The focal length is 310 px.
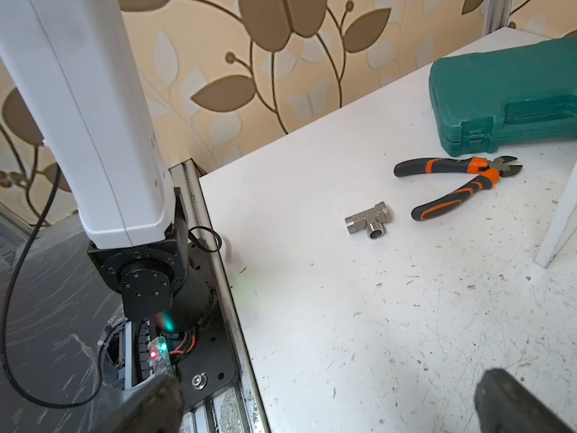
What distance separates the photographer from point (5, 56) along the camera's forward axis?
0.18 metres

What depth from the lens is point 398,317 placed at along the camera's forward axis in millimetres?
295

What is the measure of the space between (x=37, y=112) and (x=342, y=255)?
288 millimetres

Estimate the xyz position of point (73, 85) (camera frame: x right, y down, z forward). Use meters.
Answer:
(-0.123, -0.071, 0.194)

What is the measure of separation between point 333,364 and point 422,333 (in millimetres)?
90

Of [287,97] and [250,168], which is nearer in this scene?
[250,168]

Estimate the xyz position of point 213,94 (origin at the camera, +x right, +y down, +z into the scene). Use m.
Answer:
(-0.127, -0.199, 0.553)

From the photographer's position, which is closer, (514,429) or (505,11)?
(514,429)

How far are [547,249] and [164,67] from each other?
21.97 inches

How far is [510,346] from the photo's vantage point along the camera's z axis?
0.25 meters

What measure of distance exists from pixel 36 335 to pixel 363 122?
548 mm

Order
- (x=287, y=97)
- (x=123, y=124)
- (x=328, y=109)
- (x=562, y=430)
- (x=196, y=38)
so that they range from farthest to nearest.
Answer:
(x=328, y=109) → (x=287, y=97) → (x=196, y=38) → (x=123, y=124) → (x=562, y=430)

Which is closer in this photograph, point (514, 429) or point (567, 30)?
point (514, 429)

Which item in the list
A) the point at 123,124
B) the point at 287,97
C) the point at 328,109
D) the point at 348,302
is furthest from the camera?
the point at 328,109

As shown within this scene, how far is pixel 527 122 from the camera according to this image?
376 millimetres

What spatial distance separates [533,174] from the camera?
350mm

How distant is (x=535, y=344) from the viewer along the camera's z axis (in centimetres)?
24.2

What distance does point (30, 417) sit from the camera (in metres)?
0.35

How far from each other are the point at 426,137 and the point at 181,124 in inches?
16.42

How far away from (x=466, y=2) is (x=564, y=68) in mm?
338

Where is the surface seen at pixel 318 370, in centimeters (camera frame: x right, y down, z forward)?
(3.1, 13.8, 29.0)

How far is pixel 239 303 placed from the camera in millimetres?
368

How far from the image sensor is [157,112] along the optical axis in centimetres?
54.2
